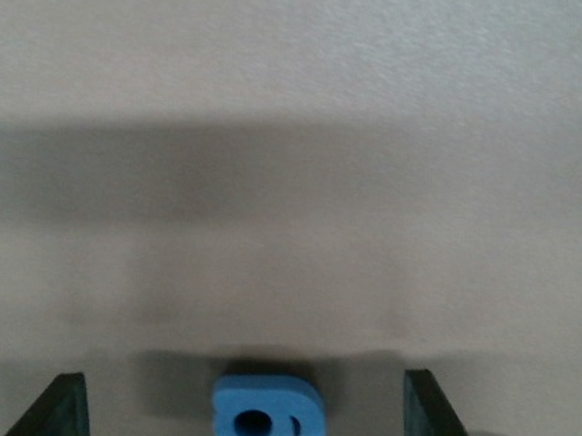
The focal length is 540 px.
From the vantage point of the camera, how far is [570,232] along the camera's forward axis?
0.154 m

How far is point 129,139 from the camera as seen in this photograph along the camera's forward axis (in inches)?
5.92

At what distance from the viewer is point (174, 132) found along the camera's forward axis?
0.150 m

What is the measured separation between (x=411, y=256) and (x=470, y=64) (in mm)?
56

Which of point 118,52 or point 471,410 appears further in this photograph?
point 471,410

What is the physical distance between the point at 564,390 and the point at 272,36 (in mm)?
135

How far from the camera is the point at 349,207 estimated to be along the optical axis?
0.505 ft

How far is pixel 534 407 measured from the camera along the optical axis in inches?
6.52

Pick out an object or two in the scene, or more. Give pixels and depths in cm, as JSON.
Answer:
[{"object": "blue letter", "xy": [267, 418], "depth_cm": 16.7}]

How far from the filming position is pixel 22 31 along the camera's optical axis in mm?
144

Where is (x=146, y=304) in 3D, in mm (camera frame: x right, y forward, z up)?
(-43, 161, -26)

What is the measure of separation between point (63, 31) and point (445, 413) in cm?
13.9

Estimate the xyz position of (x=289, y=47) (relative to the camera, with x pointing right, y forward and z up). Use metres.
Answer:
(0.000, 0.144, 0.047)

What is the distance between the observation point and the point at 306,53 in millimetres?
145

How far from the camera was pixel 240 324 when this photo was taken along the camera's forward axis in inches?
6.38

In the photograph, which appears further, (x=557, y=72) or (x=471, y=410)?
(x=471, y=410)

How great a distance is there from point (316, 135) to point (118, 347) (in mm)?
87
